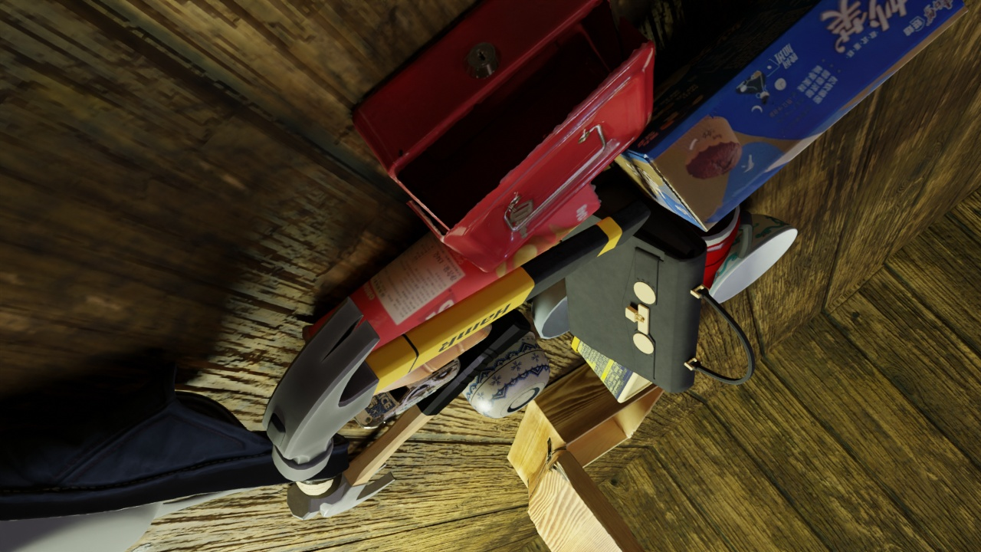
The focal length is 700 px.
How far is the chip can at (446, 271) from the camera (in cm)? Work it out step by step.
Edges: (365, 319), (591, 185)
True size parallel to the image plane ≈ 19.8 cm
Size in the image = √((591 − 365)² + (319 − 185)²) = 263 px
Distance = focal length × true size ÷ size in the image = 700 × 19.8 ÷ 263 = 52.7 cm
